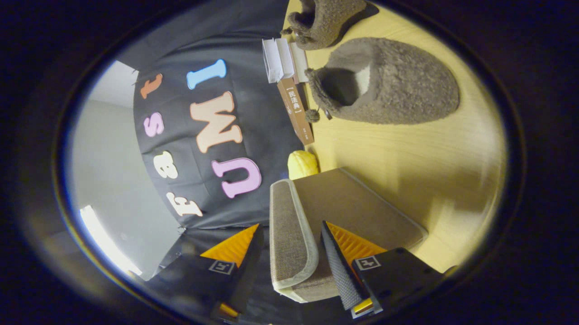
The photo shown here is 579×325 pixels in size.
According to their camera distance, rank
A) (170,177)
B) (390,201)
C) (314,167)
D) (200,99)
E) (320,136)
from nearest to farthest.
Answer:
1. (390,201)
2. (320,136)
3. (314,167)
4. (200,99)
5. (170,177)

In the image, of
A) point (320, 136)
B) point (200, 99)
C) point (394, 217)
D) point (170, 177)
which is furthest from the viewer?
point (170, 177)

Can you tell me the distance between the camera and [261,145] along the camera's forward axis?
35.72 inches

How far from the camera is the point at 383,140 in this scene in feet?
0.52

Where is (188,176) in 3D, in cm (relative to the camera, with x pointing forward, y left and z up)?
(90.6, 77.6, -7.1)

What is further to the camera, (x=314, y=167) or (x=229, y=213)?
(x=229, y=213)

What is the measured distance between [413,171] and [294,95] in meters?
0.43

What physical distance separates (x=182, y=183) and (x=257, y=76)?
1020 millimetres

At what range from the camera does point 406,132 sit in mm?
112

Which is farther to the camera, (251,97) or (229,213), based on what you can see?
(229,213)

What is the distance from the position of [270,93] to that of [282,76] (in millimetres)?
433

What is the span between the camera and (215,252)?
0.08 m

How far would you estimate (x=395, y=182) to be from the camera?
15.1 cm

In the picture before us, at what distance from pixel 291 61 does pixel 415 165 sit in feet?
1.44

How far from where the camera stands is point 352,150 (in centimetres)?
25.8

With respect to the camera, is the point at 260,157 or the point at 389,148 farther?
the point at 260,157

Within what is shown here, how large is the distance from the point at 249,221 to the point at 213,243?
1.218ft

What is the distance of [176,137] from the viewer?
2.570 ft

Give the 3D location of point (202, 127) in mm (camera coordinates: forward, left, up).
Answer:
(796, 582, 304)

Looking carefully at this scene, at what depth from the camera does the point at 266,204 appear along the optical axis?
1.08 meters

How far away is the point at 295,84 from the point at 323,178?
35.5cm

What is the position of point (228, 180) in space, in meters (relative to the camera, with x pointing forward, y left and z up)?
(0.964, 0.446, -0.099)

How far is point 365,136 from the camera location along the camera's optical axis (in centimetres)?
19.8
